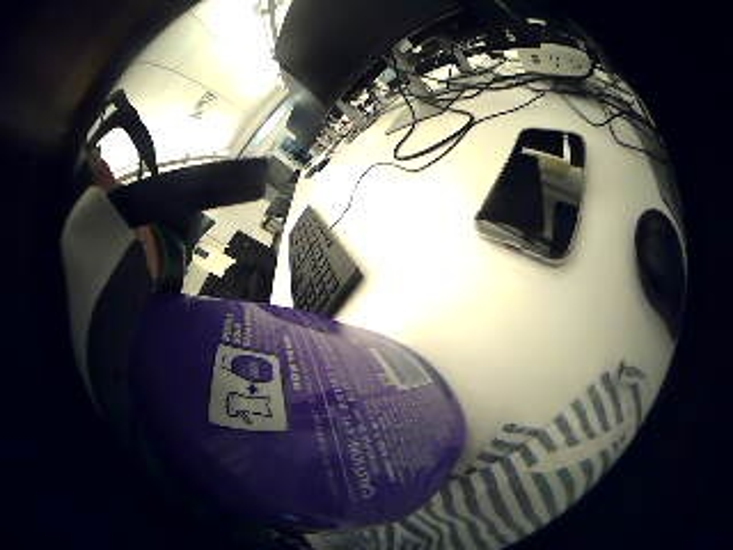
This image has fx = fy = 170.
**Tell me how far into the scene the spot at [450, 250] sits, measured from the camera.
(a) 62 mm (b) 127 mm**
b

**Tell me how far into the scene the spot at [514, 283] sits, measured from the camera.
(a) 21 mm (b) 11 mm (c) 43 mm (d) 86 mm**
d

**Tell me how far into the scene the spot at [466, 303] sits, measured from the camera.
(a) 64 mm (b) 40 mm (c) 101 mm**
c

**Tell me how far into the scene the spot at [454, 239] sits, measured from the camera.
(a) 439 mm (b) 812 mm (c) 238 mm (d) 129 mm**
d

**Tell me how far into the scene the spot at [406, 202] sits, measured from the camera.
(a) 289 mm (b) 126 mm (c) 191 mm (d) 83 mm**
c

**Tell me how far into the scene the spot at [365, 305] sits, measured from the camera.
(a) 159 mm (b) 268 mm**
a

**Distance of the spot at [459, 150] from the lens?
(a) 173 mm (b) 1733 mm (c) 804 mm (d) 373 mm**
a

